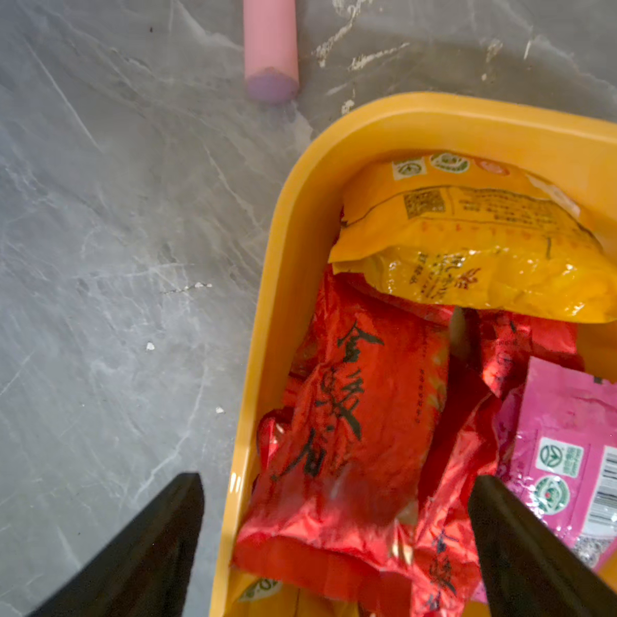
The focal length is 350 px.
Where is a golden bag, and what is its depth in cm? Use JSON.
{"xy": [473, 240], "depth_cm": 10.9}
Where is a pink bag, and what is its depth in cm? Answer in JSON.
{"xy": [581, 454], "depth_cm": 13.1}
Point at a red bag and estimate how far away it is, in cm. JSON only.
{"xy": [346, 428], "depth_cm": 10.3}
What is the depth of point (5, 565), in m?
0.21
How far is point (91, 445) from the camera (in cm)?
19.8
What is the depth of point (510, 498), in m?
0.08
